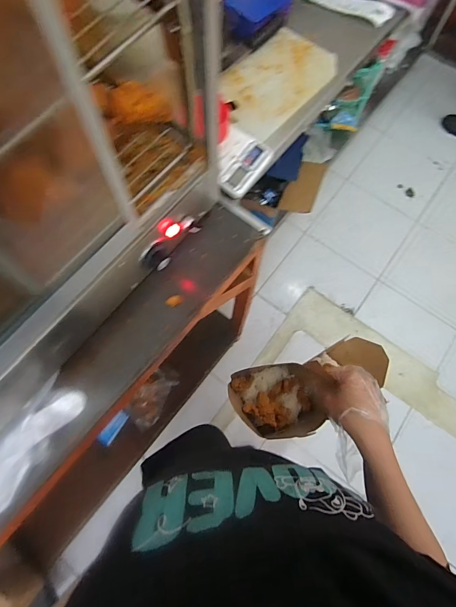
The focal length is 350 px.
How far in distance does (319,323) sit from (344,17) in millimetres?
1078

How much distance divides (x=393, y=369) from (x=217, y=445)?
102.5cm

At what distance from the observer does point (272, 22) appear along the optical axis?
0.902 meters

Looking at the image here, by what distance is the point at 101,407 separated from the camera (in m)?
0.589

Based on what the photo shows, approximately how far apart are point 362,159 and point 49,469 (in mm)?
2017

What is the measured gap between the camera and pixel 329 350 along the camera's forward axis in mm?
642

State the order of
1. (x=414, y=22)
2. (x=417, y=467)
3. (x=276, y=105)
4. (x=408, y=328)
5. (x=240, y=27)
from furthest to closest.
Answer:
1. (x=408, y=328)
2. (x=417, y=467)
3. (x=414, y=22)
4. (x=240, y=27)
5. (x=276, y=105)

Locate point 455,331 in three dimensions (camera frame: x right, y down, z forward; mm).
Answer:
(1020, 127, 1571)

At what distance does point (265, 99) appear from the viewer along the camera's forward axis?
804mm

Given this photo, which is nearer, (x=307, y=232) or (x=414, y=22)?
(x=414, y=22)

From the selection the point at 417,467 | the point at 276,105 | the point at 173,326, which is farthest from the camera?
the point at 417,467

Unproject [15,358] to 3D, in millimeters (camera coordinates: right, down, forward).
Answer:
(-281, 73, 463)

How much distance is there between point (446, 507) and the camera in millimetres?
1437

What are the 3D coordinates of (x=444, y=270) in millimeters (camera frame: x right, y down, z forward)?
(1003, -155, 1620)

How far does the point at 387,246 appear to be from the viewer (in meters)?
1.639

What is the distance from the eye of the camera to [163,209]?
1.834 ft

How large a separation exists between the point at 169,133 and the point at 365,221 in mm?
1360

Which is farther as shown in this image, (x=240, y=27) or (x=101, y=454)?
(x=101, y=454)

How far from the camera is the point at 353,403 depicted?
46.0cm

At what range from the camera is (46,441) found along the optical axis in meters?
0.566

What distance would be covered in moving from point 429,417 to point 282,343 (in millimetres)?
734

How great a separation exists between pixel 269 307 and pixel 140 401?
0.690 m

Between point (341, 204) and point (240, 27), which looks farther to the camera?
point (341, 204)
